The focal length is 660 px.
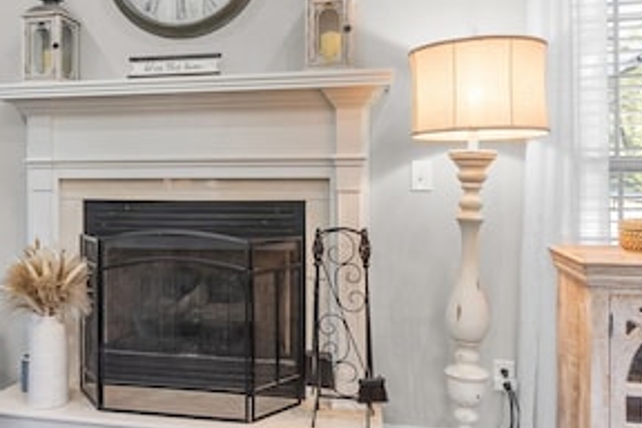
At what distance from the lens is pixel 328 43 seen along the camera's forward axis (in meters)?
2.65

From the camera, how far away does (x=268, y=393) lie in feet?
9.19

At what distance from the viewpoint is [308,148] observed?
2782 millimetres

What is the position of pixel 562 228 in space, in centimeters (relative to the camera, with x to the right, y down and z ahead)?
(89, 4, 274)

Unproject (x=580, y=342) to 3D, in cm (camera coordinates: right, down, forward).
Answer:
(86, 42, 252)

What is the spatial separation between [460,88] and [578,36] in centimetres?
67

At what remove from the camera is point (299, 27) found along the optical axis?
2.81 m

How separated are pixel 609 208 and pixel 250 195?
139 cm

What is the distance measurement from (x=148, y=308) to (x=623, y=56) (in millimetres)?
2204

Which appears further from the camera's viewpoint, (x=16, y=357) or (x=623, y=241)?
(x=16, y=357)

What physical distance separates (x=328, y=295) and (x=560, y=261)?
34.8 inches

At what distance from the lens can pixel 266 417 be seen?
2.71 meters

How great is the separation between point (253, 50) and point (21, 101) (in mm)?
1061

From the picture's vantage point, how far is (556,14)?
2651mm

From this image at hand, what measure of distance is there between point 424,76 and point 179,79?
3.24 feet

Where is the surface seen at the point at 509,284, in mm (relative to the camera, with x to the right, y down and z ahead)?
(729, 264, 2885)

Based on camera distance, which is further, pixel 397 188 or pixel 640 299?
pixel 397 188

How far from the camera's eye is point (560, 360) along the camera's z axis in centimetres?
273

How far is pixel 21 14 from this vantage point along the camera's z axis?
2828 mm

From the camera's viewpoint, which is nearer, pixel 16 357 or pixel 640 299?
pixel 640 299

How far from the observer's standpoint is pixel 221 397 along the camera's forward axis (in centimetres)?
279
